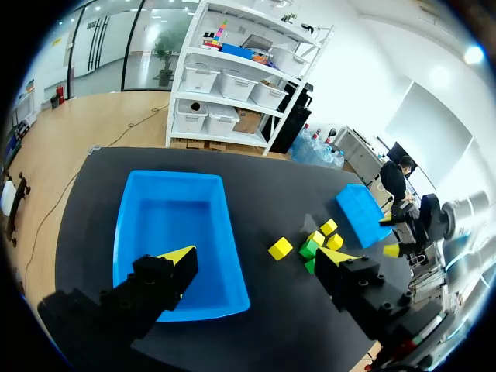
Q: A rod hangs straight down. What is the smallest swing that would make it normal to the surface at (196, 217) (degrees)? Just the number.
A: 1
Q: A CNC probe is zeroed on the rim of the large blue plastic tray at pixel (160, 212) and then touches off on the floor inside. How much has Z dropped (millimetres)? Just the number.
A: 66
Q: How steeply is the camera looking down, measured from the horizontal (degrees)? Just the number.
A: 42
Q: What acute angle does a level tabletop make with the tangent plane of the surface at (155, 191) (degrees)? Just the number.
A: 86
